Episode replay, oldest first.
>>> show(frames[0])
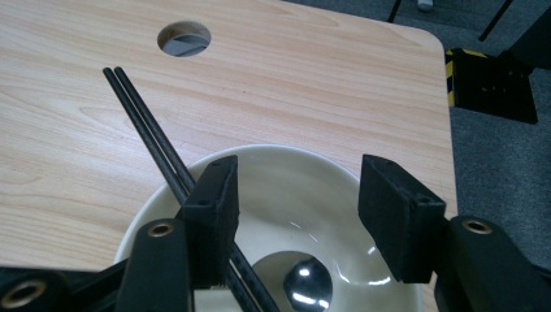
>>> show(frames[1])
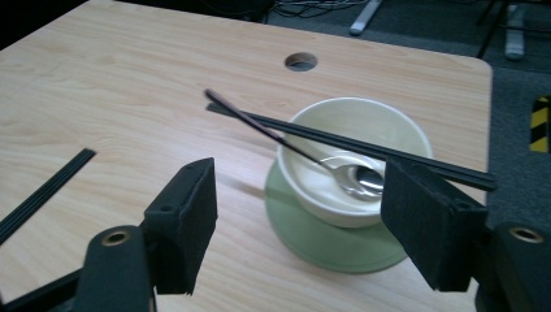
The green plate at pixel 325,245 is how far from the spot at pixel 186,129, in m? About 0.222 meters
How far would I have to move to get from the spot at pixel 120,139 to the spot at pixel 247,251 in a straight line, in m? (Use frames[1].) About 0.227 meters
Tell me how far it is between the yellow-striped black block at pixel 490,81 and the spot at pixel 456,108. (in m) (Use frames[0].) About 0.213 meters
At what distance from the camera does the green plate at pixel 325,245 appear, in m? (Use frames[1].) About 0.249 meters
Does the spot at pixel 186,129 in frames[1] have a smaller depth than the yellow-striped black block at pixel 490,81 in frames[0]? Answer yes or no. Yes
